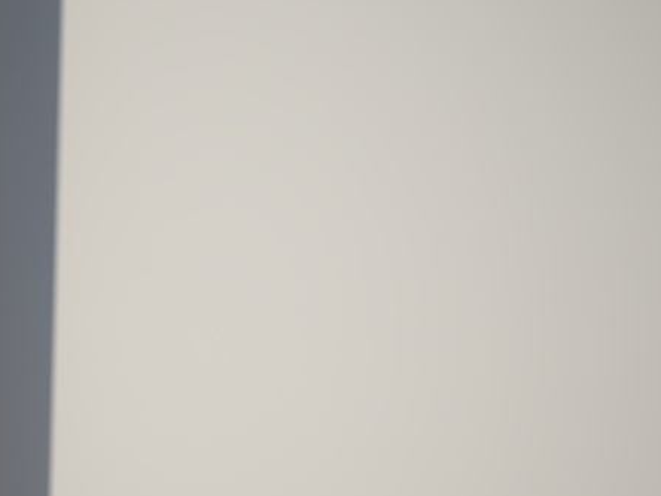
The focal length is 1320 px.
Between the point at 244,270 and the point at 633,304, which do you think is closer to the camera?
the point at 633,304

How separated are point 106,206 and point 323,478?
0.47 m

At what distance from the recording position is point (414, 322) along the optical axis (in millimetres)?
1524

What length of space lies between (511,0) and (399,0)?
0.44 feet

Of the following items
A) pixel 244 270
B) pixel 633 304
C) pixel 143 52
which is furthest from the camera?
pixel 143 52

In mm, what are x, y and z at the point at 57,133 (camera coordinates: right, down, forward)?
(-364, -153, 1768)

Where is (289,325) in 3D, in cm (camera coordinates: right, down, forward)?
(-5, 9, 159)

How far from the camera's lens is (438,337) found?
1.51 meters

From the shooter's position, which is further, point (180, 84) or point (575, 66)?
point (180, 84)

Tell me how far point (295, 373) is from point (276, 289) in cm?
10

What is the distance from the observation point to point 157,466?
163 cm

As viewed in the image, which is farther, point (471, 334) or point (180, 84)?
point (180, 84)

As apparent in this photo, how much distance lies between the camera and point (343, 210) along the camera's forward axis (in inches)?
62.3

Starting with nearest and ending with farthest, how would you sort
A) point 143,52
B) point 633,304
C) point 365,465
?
1. point 633,304
2. point 365,465
3. point 143,52

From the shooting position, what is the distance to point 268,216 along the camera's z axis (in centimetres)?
162

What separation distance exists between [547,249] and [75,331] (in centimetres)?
62

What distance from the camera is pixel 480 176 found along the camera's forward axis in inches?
59.8

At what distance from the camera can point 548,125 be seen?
150 cm

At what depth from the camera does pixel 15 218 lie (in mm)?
1778

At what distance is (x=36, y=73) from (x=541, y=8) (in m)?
0.68

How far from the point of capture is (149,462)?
64.5 inches

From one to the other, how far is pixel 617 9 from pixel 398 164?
283 millimetres

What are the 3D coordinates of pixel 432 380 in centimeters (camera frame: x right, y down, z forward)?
(12, 15, 151)
